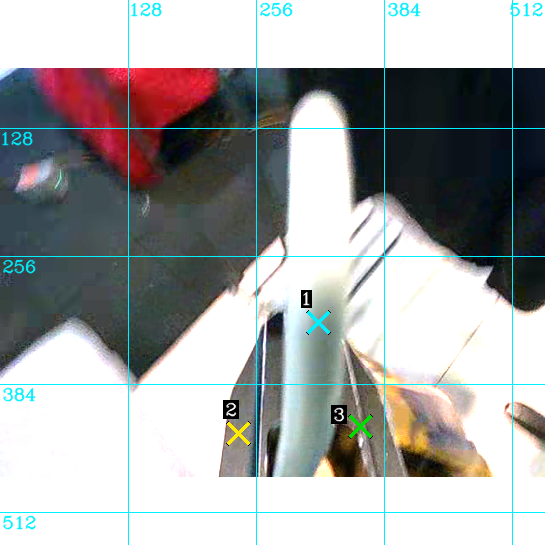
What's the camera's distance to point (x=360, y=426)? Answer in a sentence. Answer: Point (x=360, y=426) sits 7.0 cm from the camera.
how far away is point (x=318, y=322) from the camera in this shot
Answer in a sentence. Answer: Point (x=318, y=322) has a depth from the camera of 6.6 cm.
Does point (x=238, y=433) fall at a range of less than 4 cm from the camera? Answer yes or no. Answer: no
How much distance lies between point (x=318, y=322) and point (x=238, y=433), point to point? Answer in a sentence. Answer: From point (x=318, y=322) to point (x=238, y=433) it is 2.8 cm.
